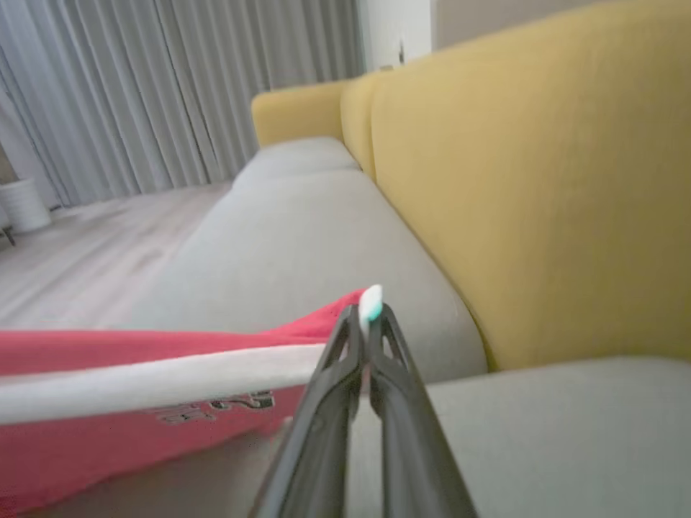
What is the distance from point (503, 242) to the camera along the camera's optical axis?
0.433 metres

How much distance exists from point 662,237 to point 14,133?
4.110 m

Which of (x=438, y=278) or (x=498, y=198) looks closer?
(x=498, y=198)

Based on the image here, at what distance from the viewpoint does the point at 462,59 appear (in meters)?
0.598

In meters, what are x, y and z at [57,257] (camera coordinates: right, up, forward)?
(-1.630, 0.004, 2.060)

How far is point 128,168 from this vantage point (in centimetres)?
333.1

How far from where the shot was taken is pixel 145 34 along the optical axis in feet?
9.701

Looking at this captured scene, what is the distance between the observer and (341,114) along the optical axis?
245.2cm

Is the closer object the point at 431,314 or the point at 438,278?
the point at 431,314

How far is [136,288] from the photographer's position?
151.9cm

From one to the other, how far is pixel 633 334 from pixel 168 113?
3.606m

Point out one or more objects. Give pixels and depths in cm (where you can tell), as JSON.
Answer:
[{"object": "garment", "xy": [81, 352]}, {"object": "white plant pot", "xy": [23, 206], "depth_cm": 261.3}]

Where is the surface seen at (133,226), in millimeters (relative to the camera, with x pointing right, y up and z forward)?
(-1403, 208, 2437)

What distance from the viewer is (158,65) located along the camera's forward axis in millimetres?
3052

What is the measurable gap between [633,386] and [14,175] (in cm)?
364.9

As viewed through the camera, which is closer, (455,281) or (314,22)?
(455,281)

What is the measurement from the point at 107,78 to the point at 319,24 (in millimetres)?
1783

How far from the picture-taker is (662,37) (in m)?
0.308
